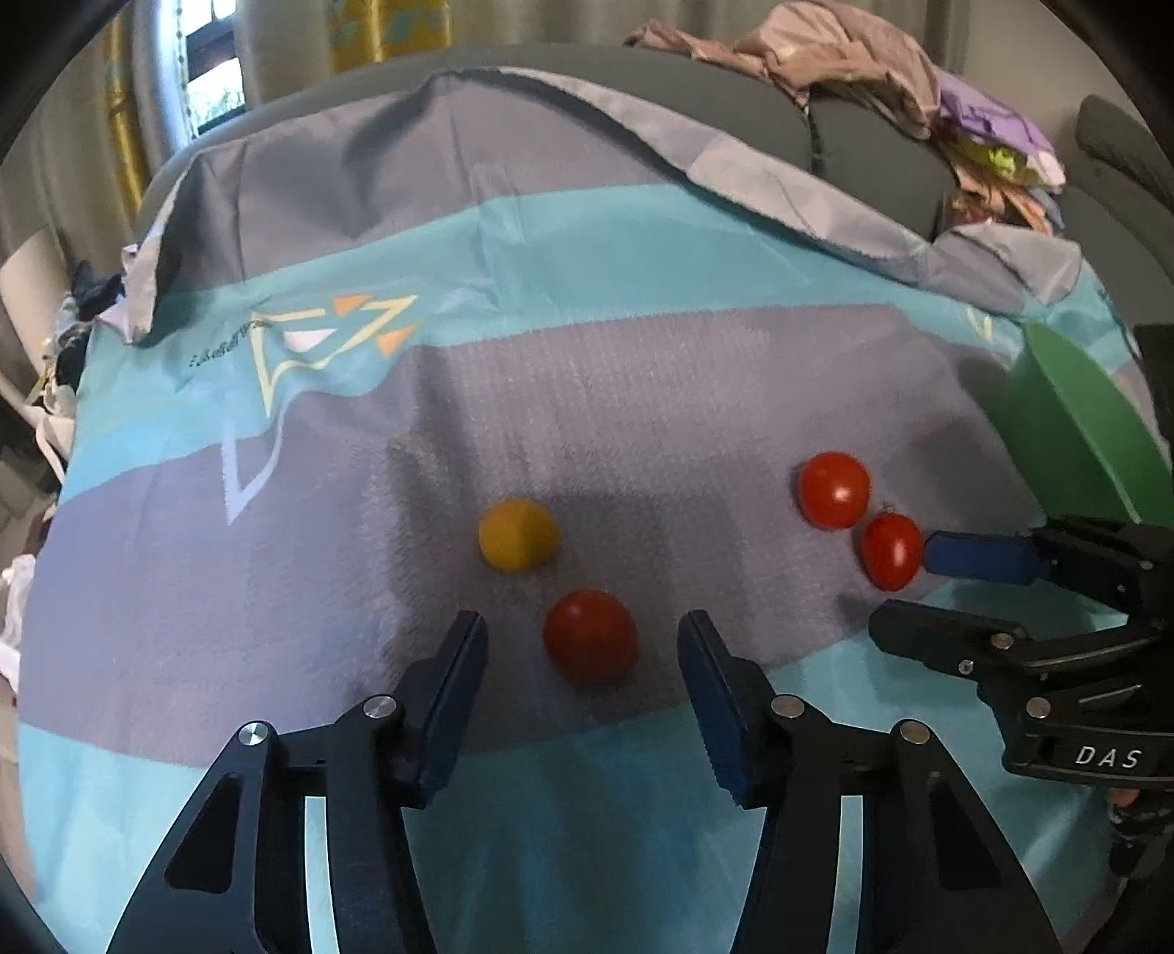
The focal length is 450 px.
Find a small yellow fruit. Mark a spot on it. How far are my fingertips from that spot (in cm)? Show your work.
Where the fingertips would meet: pixel (584, 621), depth ~ 13.1 cm
Small yellow fruit: pixel (517, 533), depth ~ 14.4 cm
Ahead = object depth - fingertip depth = 14.4 - 13.1 = 1.3 cm
Right of the fingertips ~ -2.1 cm
Down from the fingertips ~ -2.5 cm
Distance = sqrt(ahead**2 + right**2 + down**2) = sqrt(1.3**2 + (-2.1)**2 + (-2.5)**2) = 3.5 cm
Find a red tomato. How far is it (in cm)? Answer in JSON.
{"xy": [591, 635], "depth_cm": 12.3}
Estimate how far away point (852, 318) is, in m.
0.21
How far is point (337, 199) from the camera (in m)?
0.28
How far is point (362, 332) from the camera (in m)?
0.24
